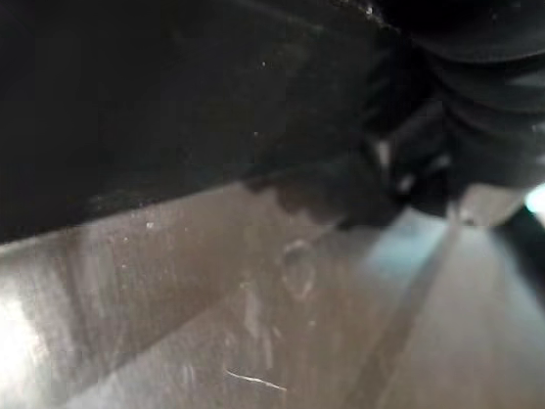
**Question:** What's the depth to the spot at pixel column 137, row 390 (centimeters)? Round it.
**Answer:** Close to 6 centimeters.

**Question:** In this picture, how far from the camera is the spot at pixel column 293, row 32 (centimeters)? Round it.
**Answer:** Looks like 5 centimeters.

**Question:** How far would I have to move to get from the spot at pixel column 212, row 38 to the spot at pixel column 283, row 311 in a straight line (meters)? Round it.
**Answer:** I get 0.07 meters.

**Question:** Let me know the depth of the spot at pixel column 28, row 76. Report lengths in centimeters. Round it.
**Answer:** Roughly 7 centimeters from the viewpoint.

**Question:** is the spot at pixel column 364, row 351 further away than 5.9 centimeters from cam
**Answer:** yes

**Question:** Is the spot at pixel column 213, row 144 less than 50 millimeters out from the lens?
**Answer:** no

